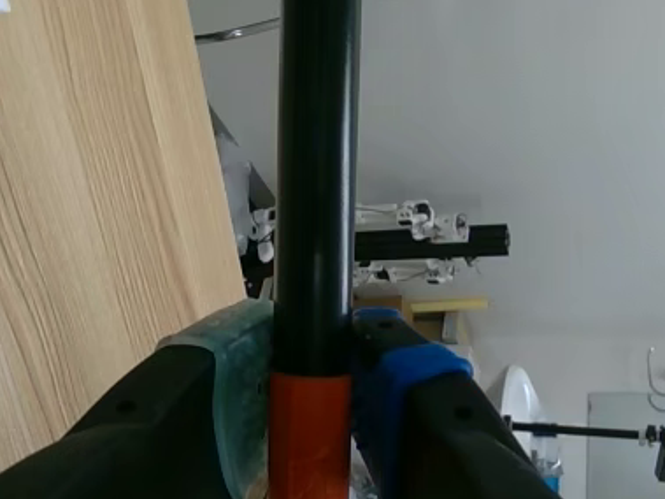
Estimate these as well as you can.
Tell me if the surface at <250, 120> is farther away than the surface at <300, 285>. Yes
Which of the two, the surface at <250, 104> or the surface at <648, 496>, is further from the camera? surface at <648, 496>
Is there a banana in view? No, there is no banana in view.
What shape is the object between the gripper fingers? Long, straight cylinder
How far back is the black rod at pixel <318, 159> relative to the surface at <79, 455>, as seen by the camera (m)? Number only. 0.04
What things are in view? Black and orange rod, gripper fingers, wood-grain surface, white robotic arms, black post, pale wall
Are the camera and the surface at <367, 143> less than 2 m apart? Yes
